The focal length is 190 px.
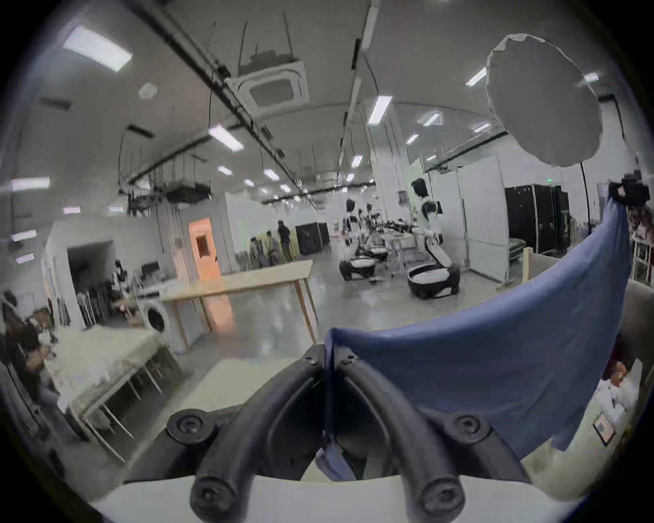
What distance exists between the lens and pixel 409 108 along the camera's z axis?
16.563 ft

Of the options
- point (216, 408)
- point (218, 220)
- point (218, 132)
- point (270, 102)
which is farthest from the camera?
point (218, 220)

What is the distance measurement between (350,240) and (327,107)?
4.742 metres

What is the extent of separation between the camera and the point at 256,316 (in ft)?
9.539

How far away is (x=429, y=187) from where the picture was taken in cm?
365.2

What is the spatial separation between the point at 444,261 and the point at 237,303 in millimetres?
3826

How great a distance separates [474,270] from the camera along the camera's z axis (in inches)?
105.40

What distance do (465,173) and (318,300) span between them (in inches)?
128.23

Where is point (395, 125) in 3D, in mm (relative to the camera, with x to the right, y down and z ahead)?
(2154, -4297, 4878)

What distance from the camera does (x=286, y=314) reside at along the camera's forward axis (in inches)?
110.51

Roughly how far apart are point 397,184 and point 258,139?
13.372 ft

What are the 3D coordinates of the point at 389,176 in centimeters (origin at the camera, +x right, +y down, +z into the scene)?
(186.9, -257.0, 527.0)

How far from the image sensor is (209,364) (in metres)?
1.634

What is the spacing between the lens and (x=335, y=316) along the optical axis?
2.486 meters

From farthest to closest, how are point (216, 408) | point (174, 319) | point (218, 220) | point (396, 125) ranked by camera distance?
1. point (218, 220)
2. point (396, 125)
3. point (174, 319)
4. point (216, 408)

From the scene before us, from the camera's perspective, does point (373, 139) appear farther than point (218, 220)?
No

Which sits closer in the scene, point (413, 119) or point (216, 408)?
point (216, 408)

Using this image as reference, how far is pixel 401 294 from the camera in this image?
2690mm

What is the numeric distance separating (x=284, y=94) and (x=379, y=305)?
134.62 inches

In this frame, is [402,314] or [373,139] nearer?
[402,314]

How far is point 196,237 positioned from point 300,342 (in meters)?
6.645

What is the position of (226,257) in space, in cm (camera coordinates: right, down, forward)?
(-365.8, -15.9, 639.2)

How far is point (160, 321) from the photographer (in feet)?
5.705
